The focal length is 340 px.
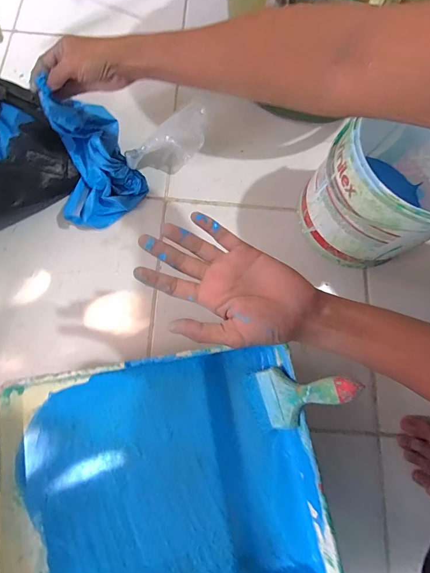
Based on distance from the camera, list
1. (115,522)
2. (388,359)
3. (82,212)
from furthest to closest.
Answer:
1. (82,212)
2. (115,522)
3. (388,359)

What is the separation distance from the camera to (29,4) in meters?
0.585

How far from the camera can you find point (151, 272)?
12.02 inches

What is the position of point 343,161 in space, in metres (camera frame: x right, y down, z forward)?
(0.151, -0.151, 0.403)

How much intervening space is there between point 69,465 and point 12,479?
0.062m

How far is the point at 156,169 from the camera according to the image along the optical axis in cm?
54.2

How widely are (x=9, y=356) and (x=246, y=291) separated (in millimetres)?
367

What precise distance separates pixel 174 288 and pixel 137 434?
23.6 cm

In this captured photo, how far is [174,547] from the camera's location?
1.419 ft

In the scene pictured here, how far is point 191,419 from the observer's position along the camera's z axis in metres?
0.472

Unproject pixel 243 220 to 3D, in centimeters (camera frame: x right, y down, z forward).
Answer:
(4.5, -11.0, 55.5)

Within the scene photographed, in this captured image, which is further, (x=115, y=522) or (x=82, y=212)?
(x=82, y=212)

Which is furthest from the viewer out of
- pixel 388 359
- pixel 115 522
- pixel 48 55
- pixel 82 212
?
pixel 82 212

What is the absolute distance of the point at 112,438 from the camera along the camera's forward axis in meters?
0.442

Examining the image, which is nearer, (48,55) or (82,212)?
(48,55)

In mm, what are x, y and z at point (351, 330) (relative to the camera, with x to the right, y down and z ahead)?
(115, 35, 307)

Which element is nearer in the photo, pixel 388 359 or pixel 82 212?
pixel 388 359

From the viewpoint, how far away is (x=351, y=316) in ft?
1.018

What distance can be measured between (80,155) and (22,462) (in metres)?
0.413

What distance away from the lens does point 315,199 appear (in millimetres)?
485

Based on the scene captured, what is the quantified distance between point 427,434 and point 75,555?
46.5 centimetres

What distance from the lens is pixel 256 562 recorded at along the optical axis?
0.440 meters

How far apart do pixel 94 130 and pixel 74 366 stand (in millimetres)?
340
